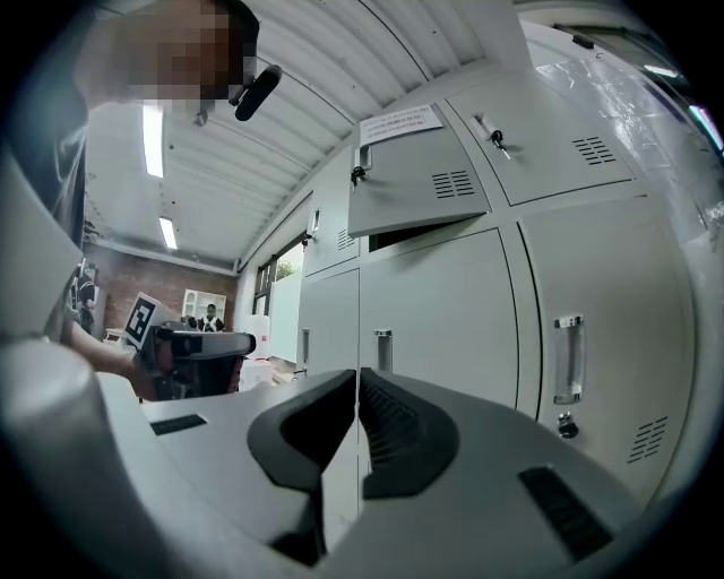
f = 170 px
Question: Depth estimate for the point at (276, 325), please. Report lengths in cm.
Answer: 259.2 centimeters

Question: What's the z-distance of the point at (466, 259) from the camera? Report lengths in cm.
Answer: 24.3 centimeters

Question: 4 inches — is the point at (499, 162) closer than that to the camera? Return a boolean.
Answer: false

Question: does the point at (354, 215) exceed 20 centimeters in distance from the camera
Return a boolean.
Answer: true

